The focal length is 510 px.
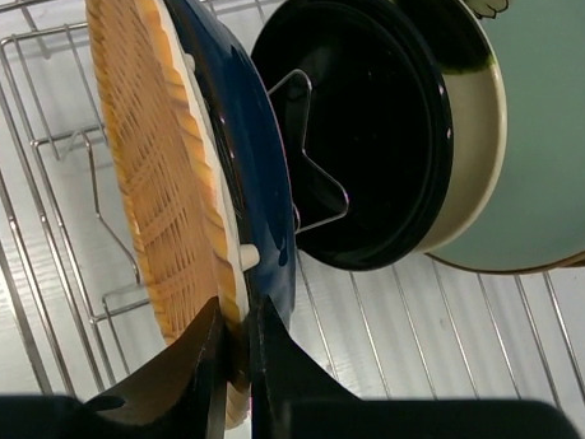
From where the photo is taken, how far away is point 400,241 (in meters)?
0.251

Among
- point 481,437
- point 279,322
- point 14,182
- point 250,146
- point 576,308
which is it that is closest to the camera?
point 481,437

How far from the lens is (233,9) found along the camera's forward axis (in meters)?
0.350

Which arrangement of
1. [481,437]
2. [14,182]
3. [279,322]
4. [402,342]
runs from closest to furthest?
[481,437]
[279,322]
[14,182]
[402,342]

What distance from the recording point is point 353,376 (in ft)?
1.136

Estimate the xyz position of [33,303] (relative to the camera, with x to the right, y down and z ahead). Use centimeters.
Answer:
(-15.8, 5.1, 29.4)

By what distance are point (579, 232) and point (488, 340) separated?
164mm

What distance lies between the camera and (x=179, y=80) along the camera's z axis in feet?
0.408

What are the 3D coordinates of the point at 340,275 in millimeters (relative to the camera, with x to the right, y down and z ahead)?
(33, 39, 352)

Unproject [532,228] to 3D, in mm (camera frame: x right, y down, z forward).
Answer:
(118, 5, 256)

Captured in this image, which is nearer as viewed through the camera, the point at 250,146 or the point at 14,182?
the point at 250,146

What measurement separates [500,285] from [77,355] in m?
0.304

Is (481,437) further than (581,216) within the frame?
No

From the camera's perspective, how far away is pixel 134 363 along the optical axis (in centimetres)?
30.7

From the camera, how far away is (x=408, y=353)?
360 millimetres

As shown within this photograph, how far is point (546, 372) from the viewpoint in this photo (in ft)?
1.278

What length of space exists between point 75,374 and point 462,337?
26.8 centimetres

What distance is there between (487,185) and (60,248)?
24.4 centimetres

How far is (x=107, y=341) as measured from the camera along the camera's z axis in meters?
0.303

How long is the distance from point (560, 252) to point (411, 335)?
0.140 meters

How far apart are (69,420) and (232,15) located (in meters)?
0.350

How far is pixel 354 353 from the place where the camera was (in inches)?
13.71

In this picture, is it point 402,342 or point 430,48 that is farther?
point 402,342
